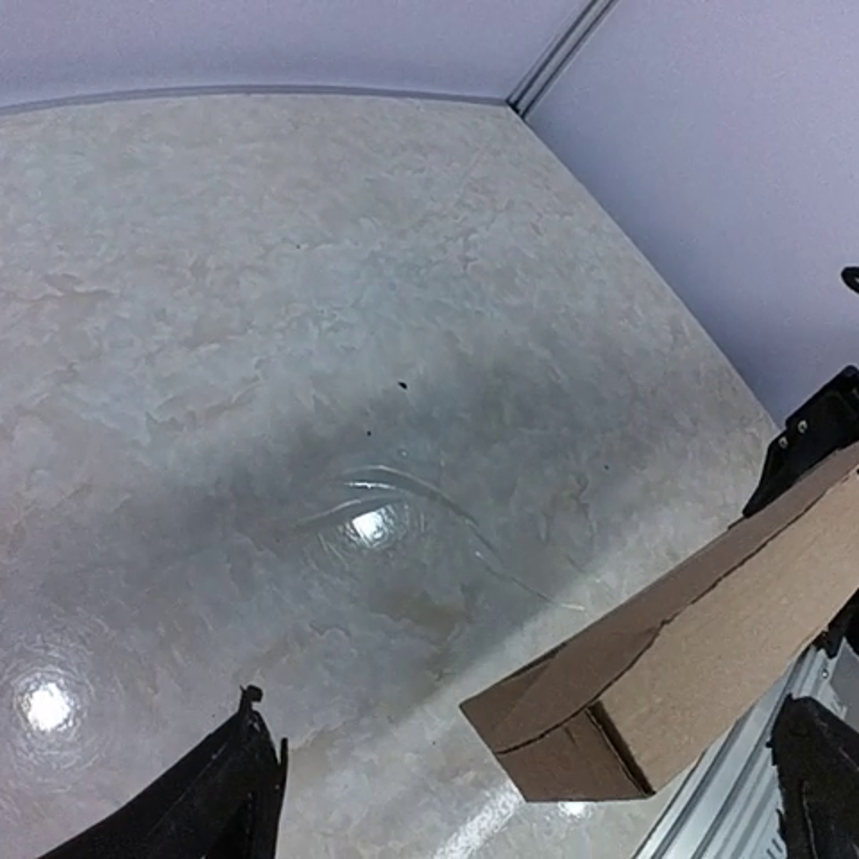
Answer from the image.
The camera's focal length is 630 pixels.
Q: Looking down from my wrist, is the cardboard at (616, 707) off to my left? Return a boolean.
A: False
Q: I want to know how far the cardboard at (616, 707) is from the camera. [inches] No need to be exact.
A: Approx. 6 inches.
